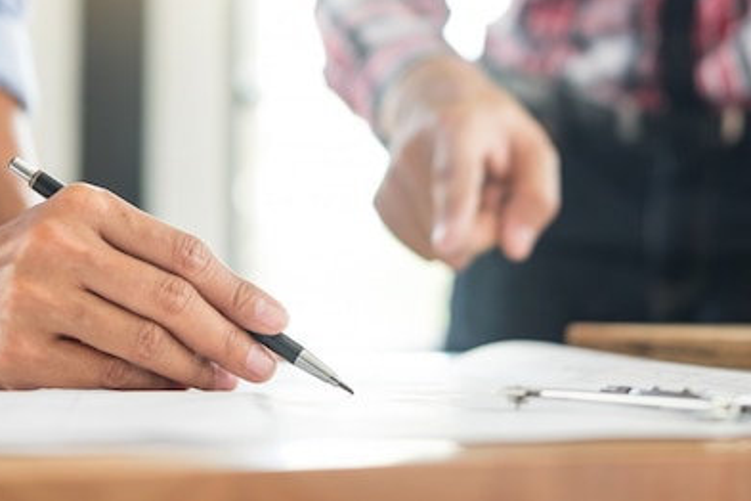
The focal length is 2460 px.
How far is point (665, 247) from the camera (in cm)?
120.5
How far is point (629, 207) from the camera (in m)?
1.219
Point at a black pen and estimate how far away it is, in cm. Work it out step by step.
Location: (270, 341)
Opposite edges: (10, 161), (350, 391)
Size in pixels = sqrt((350 - 10)**2 + (391 - 161)**2) = 410 px
Physical size ~ 14.0 cm
Depth = focal length * physical size / size in pixels = 2460 * 14.0 / 410 = 84.0 cm
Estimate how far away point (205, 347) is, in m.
0.824
